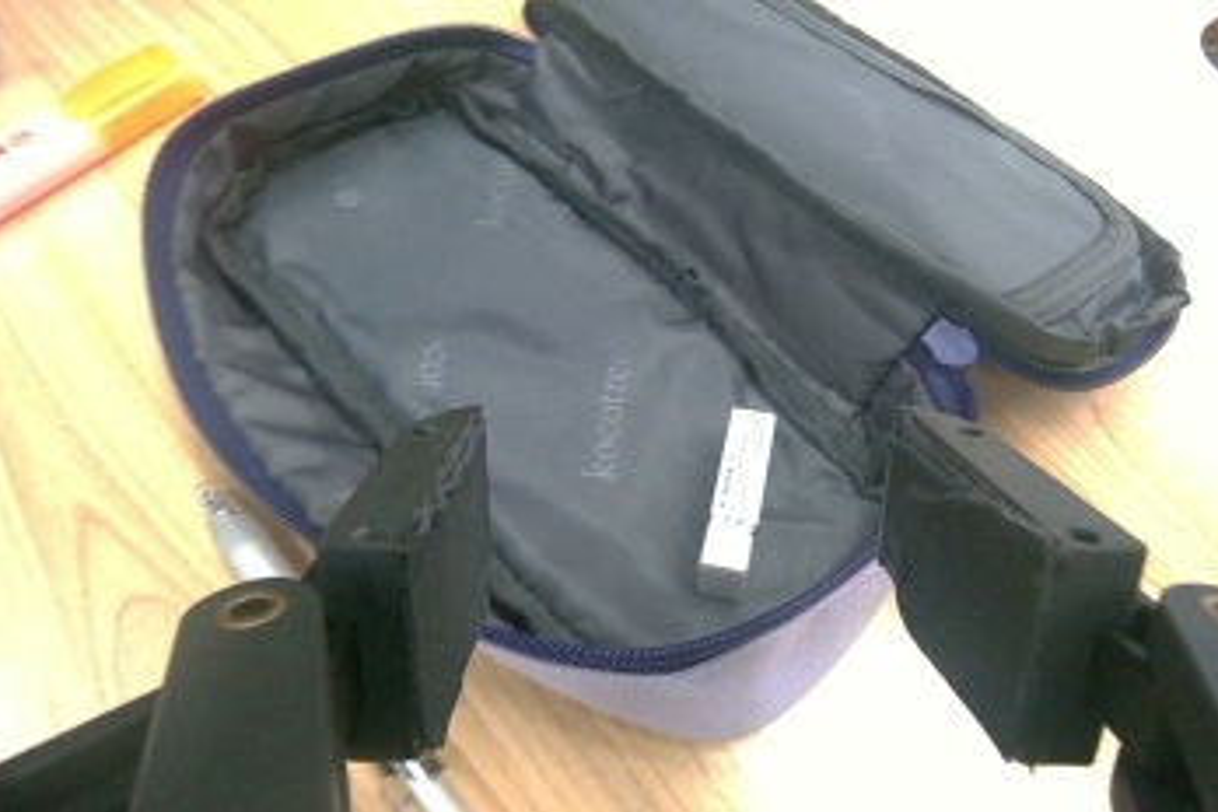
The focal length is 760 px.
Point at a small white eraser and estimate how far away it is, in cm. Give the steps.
Pixel: (736, 502)
Edge pixels: (718, 596), (756, 411)
Apparent size = √((756 - 718)² + (596 - 411)²) = 189 px
Physical size ≈ 4.5 cm
Distance = focal length · physical size / apparent size = 760 · 4.5 / 189 = 18.1 cm
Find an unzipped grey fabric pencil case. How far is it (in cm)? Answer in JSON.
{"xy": [582, 351], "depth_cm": 21.2}
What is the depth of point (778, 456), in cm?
19.9
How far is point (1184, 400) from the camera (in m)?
0.218
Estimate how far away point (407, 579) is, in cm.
7.0
